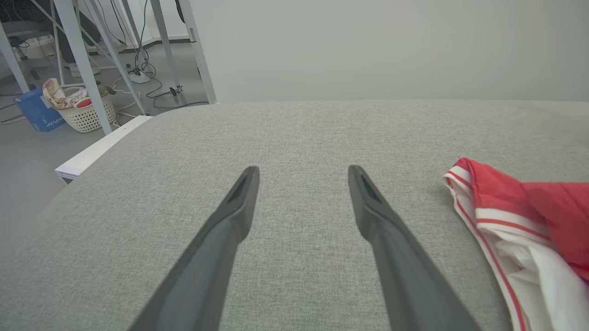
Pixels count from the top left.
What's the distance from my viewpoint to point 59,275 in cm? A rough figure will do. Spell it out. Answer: Eighteen centimetres.
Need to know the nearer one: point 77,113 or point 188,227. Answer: Point 188,227.
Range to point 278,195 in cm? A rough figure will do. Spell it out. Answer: Twenty-three centimetres.
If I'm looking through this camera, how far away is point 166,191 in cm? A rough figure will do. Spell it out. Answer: Twenty-five centimetres.
